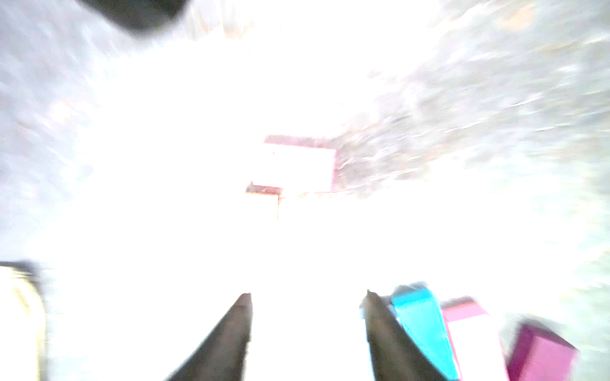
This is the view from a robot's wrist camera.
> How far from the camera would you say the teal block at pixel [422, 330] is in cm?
16 centimetres
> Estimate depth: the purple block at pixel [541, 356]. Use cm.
15 centimetres
